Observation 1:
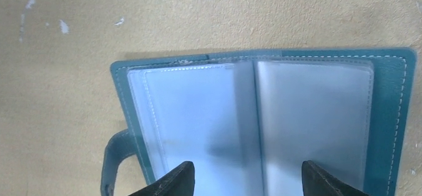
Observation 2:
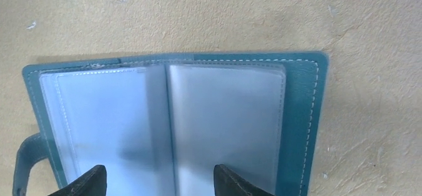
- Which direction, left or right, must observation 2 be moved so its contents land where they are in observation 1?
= right
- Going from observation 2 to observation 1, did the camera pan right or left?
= left
